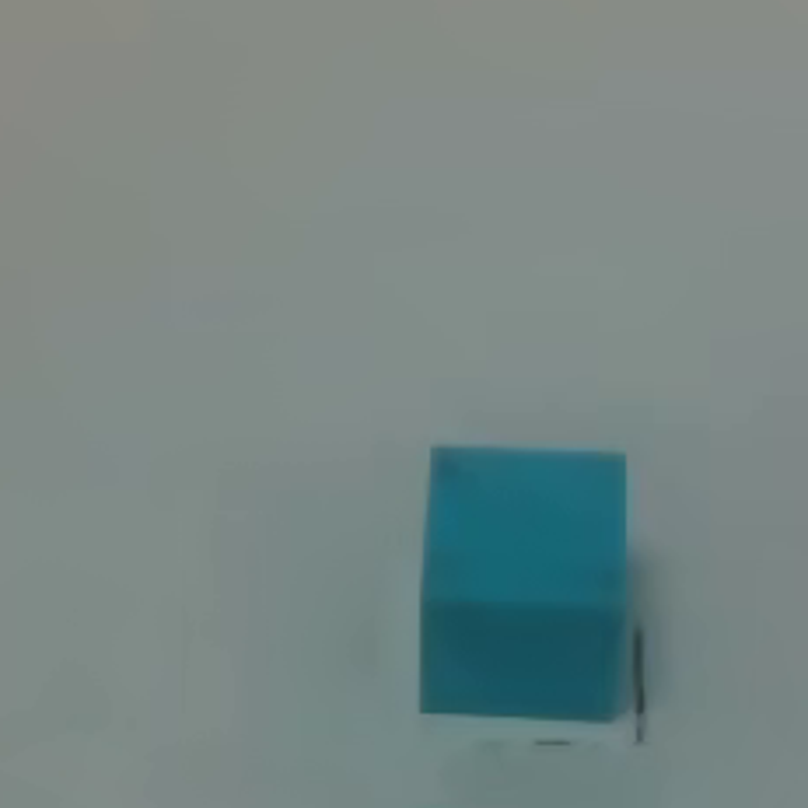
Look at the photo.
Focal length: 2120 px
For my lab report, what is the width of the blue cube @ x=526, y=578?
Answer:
Probably around 40 mm.
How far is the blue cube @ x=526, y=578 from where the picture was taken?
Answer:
Maybe 416 mm.
